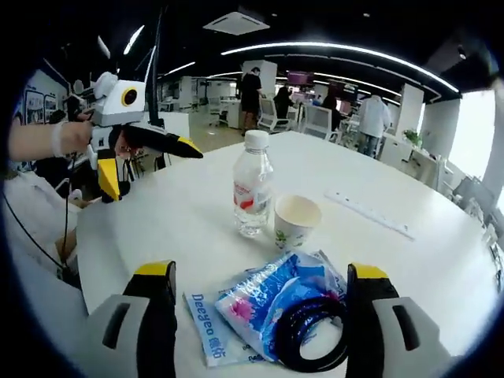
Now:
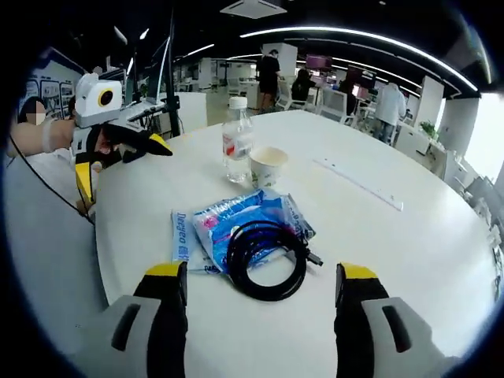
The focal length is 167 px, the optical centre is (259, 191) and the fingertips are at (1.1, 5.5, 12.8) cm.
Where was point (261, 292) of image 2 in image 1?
[311, 366]
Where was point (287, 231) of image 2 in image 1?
[330, 297]
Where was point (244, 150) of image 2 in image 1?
[265, 202]
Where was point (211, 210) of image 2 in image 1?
[238, 289]
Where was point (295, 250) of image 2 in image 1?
[341, 316]
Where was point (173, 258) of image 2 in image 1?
[207, 356]
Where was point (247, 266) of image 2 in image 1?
[300, 348]
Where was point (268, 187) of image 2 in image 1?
[299, 246]
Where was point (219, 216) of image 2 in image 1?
[251, 296]
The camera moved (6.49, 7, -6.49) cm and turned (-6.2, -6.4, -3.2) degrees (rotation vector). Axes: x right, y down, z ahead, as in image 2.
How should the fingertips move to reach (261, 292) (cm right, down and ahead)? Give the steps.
In image 1: (311, 366)
Lens distortion: too large to triangulate
Depth ≈ 18.1 cm
Right of the camera ≈ 0.3 cm
Down from the camera ≈ 12.7 cm
Offset = (right, down, depth) - fingertips = (0.3, 12.7, 18.1) - (1.1, 5.5, 12.8) = (-0.8, 7.2, 5.3) cm
Between the fingers? no
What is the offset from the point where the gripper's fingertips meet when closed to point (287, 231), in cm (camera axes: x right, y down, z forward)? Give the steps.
In image 1: (330, 297)
Lens distortion: too large to triangulate
Depth ≈ 24.1 cm
Right of the camera ≈ 4.3 cm
Down from the camera ≈ 5.9 cm
Offset = (right, down, depth) - fingertips = (4.3, 5.9, 24.1) - (1.1, 5.5, 12.8) = (3.2, 0.4, 11.3) cm
Between the fingers? no
